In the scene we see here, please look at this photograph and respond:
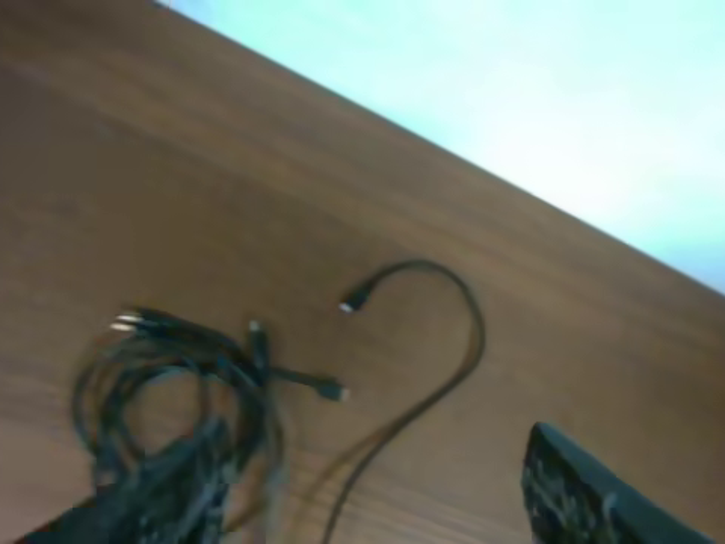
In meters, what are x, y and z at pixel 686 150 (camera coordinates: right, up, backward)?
(0.340, 0.128, -0.494)

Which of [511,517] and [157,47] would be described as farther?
[157,47]

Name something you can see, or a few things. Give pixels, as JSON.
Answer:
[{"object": "long strand", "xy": [479, 336]}]

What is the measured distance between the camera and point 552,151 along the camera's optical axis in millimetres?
553

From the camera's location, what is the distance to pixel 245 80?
1.782 ft

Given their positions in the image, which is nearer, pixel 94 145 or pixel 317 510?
pixel 317 510

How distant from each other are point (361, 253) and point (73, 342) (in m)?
0.270

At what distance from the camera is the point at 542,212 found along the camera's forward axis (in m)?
0.623

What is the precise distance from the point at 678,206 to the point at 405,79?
35.8cm

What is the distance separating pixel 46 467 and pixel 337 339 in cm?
25.0

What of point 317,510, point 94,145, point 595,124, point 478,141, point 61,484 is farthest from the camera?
point 478,141

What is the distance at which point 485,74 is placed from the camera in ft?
1.615

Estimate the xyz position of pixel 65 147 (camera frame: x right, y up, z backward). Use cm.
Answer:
(-26.9, 11.3, -45.8)

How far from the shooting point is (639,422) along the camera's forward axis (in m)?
0.564

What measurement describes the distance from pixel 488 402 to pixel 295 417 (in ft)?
0.668

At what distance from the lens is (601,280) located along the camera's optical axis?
618 mm

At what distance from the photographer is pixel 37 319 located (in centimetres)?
40.5

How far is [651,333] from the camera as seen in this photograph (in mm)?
617
